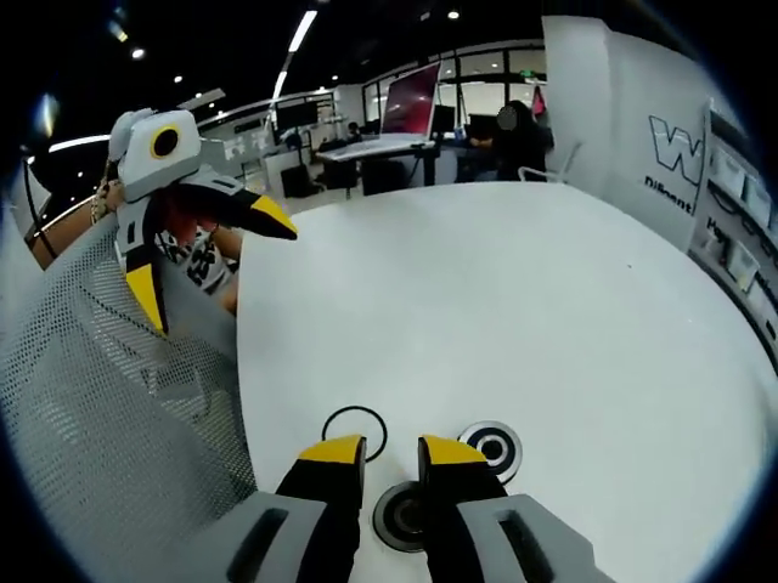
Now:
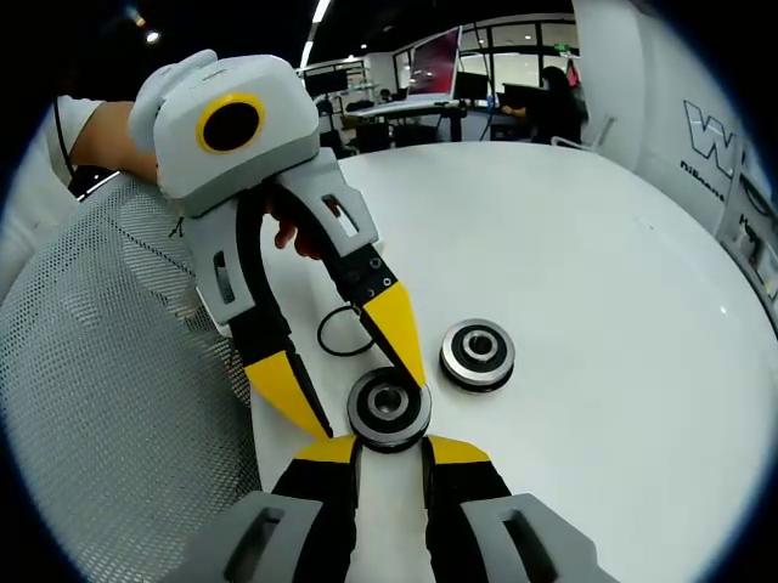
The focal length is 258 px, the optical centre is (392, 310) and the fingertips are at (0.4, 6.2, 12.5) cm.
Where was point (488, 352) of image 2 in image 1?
[499, 456]
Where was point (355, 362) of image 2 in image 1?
[376, 471]
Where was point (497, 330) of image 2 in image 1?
[505, 430]
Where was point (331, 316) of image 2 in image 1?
[336, 415]
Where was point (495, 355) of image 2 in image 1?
[505, 458]
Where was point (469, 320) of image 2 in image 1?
[482, 422]
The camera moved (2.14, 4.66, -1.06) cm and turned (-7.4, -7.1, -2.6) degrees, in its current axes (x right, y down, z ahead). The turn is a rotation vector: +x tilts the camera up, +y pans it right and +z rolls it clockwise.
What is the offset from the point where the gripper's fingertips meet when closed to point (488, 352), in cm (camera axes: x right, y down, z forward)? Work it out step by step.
Same point in image 1: (499, 456)
Lens distortion: too large to triangulate
Estimated depth ≈ 13.3 cm
Right of the camera ≈ 5.2 cm
Down from the camera ≈ 2.3 cm
Offset = (right, down, depth) − fingertips = (5.2, 2.3, 13.3) − (0.4, 6.2, 12.5) = (4.8, -3.9, 0.8) cm
Would closing now pinch that exact spot? no
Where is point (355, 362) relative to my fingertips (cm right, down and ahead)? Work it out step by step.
Same point in image 1: (376, 471)
Lens distortion: too large to triangulate
Estimated depth ≈ 15.8 cm
Right of the camera = (x − centre x) × depth / focal length = (355 − 392) × 15.8 / 258 = -2.3 cm
Down from the camera = (y − centre y) × depth / focal length = (362 − 310) × 15.8 / 258 = 3.2 cm
Offset = (right, down, depth) − fingertips = (-2.3, 3.2, 15.8) − (0.4, 6.2, 12.5) = (-2.7, -3.0, 3.3) cm
Would closing now pinch that exact spot? no
